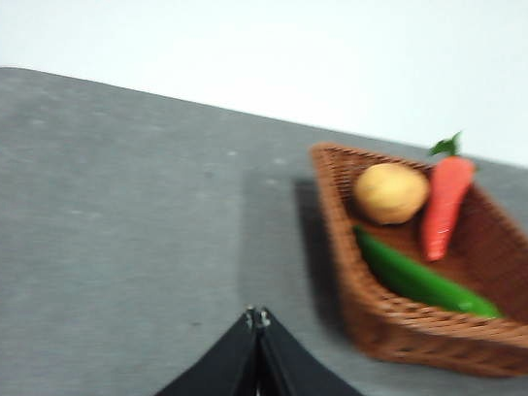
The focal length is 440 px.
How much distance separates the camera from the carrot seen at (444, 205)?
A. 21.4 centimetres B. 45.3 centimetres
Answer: B. 45.3 centimetres
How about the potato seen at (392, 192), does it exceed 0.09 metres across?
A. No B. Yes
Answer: A. No
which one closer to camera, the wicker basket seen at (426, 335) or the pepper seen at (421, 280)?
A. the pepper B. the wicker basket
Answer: B. the wicker basket
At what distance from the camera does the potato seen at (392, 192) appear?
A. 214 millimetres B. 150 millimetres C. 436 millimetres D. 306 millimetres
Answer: C. 436 millimetres
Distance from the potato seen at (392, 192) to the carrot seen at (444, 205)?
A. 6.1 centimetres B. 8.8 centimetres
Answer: A. 6.1 centimetres
